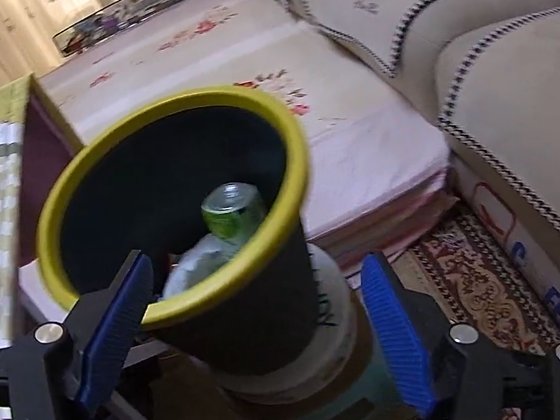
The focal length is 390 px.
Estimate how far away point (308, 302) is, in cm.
36.2
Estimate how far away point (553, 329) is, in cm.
60.1
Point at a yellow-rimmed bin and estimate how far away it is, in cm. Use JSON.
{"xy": [135, 188], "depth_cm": 38.9}
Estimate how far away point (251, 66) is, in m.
1.36
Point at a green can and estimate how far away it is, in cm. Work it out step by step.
Location: (233, 208)
Edges: (216, 236), (250, 184)
Span in pixels = √((250 - 216)² + (236 - 184)²) = 62 px
Actual span ≈ 6.3 cm
Distance from the camera = focal length · actual span / span in pixels = 390 · 6.3 / 62 = 39.6 cm
